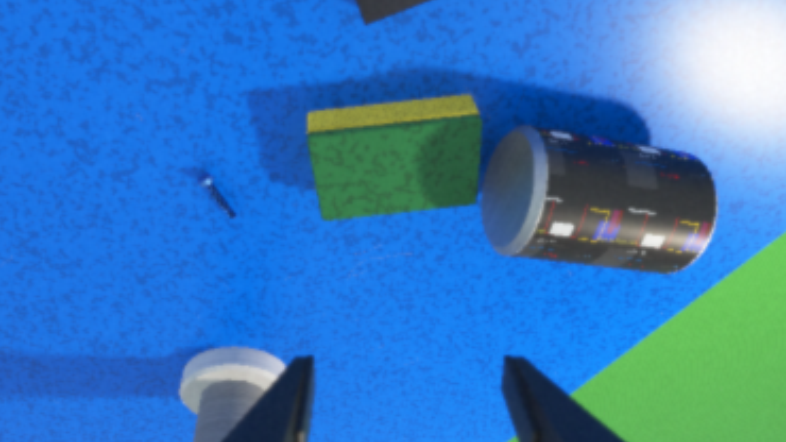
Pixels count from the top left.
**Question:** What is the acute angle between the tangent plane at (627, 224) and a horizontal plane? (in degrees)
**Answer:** 21

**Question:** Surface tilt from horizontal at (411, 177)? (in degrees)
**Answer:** 0

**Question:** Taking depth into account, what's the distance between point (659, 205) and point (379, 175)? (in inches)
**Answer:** 5.9

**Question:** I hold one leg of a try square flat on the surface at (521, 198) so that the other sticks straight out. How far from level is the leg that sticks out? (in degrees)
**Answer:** 1

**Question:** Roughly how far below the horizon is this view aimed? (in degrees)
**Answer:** 48

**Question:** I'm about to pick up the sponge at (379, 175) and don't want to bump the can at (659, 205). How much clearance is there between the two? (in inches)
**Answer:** 0.3

